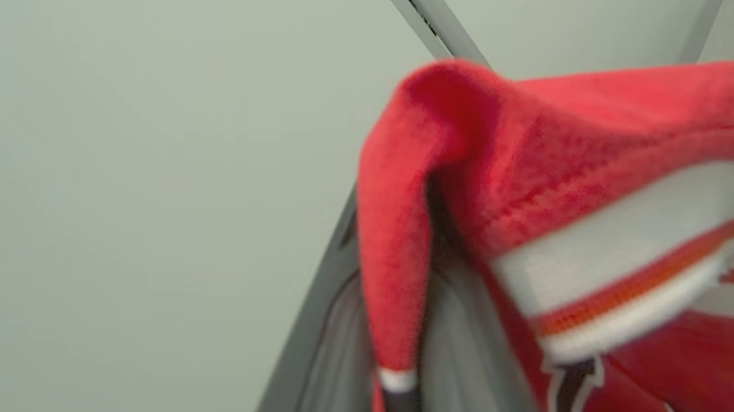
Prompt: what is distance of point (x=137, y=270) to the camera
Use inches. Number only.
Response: 18.5

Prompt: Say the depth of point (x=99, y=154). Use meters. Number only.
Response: 0.446

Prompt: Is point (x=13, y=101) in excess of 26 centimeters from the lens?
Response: Yes.

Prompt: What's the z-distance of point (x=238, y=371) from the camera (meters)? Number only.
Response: 0.524

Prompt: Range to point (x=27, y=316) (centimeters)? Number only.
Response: 42.0

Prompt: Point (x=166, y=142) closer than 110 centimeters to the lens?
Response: Yes.

